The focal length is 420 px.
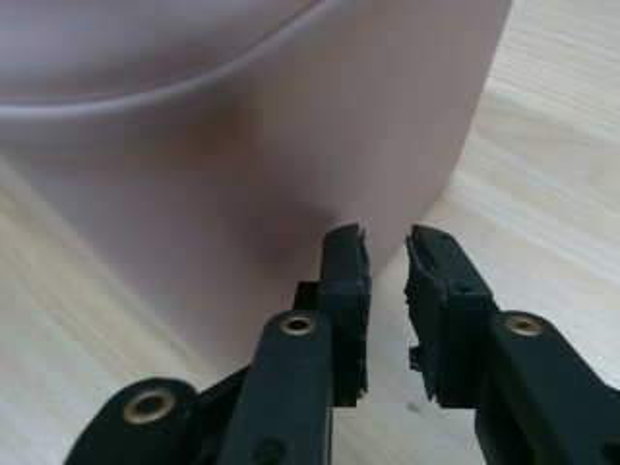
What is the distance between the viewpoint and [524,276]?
0.558ft

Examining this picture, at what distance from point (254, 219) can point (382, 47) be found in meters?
0.04

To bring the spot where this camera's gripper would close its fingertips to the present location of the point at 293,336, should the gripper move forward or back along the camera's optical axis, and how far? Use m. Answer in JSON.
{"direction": "back", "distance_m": 0.043}

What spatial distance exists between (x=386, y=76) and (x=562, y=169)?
0.557 feet

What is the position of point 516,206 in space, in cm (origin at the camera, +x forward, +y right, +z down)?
(19.1, 9.8, -1.2)

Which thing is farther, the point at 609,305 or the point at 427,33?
the point at 609,305

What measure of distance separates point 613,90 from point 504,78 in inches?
2.53

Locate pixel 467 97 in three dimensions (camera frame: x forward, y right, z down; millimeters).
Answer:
(153, 59, -51)

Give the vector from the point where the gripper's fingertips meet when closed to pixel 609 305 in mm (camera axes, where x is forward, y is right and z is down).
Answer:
(49, 103, 23)

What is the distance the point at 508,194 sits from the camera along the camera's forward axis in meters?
0.20

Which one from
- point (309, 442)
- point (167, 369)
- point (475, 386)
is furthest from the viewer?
point (167, 369)

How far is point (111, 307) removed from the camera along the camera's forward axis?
0.17 m

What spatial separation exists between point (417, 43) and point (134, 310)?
0.479ft

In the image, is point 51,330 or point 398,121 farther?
point 51,330

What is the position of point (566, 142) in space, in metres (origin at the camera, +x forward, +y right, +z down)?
(0.213, 0.137, -0.048)

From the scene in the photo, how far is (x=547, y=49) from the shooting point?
26.2 cm

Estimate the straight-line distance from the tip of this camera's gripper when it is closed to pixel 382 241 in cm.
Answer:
4.9

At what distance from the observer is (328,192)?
84 millimetres

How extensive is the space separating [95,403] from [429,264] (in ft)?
0.42

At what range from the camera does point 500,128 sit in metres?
0.22

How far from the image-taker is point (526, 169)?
8.03 inches

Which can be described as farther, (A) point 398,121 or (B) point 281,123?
(A) point 398,121

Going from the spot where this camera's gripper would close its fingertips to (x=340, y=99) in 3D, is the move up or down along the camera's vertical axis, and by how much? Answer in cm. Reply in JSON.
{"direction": "up", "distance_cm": 2.8}

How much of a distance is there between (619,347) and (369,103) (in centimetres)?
14.7

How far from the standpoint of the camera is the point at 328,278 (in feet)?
0.26

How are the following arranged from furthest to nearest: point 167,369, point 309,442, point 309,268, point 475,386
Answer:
1. point 167,369
2. point 309,268
3. point 475,386
4. point 309,442

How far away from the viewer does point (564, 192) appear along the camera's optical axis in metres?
0.19
